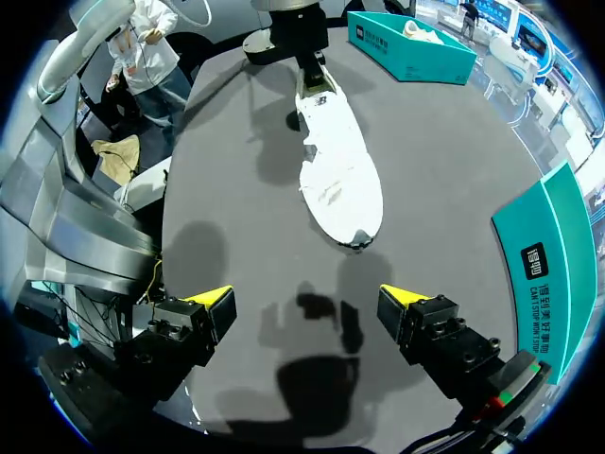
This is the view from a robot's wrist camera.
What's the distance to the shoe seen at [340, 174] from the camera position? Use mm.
242

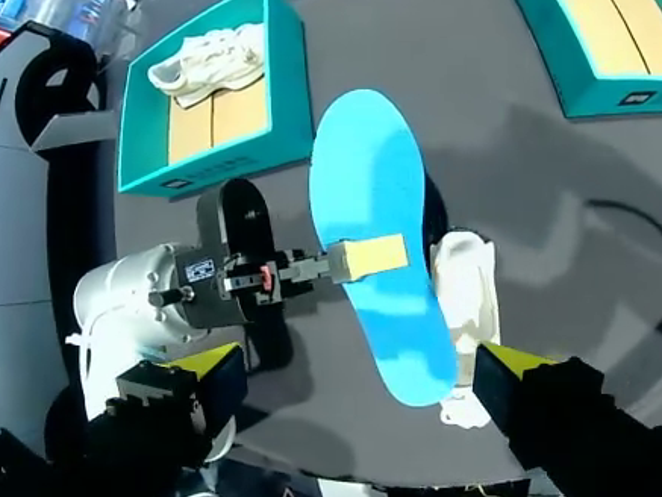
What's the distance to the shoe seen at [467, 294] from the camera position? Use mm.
357

